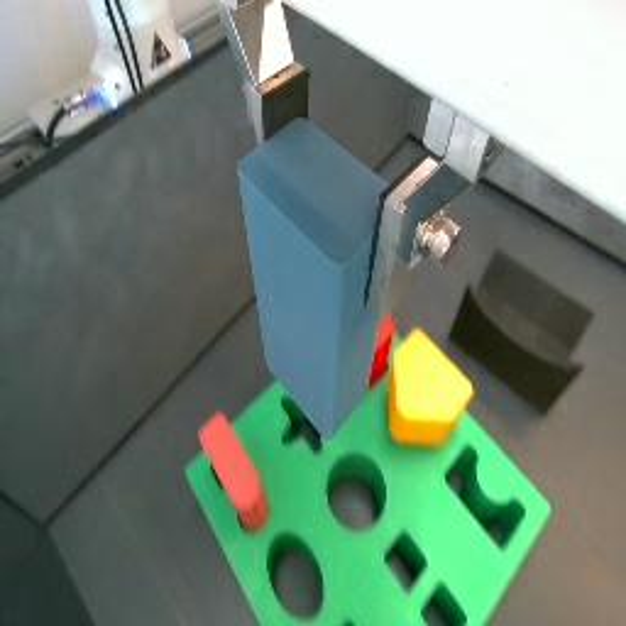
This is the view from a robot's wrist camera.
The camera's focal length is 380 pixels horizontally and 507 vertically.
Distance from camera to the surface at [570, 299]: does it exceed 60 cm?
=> no
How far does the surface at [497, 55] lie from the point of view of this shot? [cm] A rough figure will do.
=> approx. 6 cm
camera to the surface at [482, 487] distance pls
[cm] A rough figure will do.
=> approx. 33 cm
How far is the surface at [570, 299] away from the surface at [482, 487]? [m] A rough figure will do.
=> approx. 0.22 m
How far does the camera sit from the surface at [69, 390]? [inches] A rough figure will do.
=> approx. 15 in
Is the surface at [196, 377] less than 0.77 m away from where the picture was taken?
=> yes
